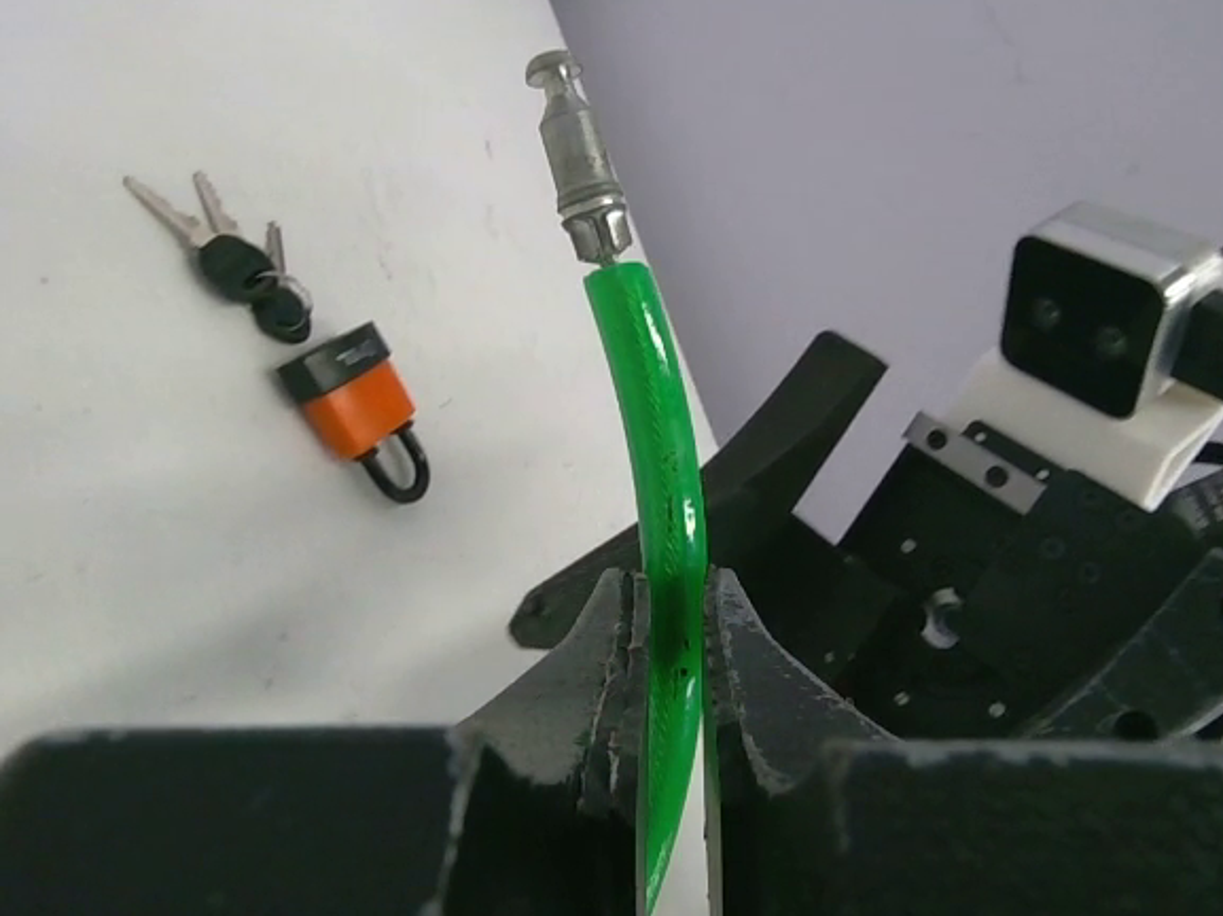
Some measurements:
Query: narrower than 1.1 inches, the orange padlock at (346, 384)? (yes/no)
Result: No.
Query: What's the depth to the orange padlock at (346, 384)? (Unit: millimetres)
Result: Roughly 315 millimetres.
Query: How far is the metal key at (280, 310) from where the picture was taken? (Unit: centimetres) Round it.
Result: Depth: 31 centimetres.
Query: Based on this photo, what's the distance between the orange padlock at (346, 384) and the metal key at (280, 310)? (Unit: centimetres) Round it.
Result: I get 4 centimetres.
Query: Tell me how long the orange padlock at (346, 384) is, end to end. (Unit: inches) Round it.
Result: Somewhere around 3 inches.
